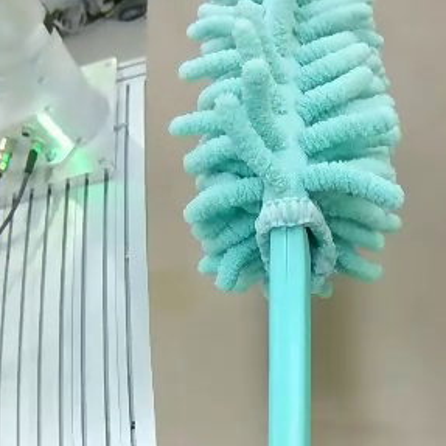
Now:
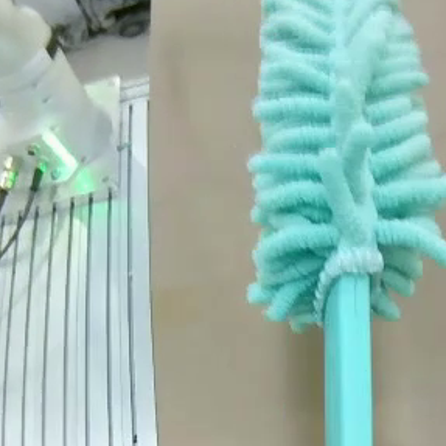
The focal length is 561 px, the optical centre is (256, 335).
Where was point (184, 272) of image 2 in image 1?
[181, 253]
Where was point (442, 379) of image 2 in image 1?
out of view
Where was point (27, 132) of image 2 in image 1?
[21, 113]
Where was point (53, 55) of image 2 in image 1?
[51, 32]
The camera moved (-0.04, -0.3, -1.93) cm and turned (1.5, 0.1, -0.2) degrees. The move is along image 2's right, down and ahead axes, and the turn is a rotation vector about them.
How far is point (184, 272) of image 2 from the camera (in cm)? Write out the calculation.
Match in image 1: (181, 253)
Lens distortion: small
Corrected for the turn = (181, 253) rotated by (-1.5, -0.1, 0.2) degrees = (181, 268)
Parallax in y = 268 − 272 = -4 px, too small to triangulate
Depth by eye ≈ 53.3 cm
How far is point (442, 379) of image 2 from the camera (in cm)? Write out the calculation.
Match in image 1: out of view, so can't triangulate
Depth by eye ≈ 45.5 cm
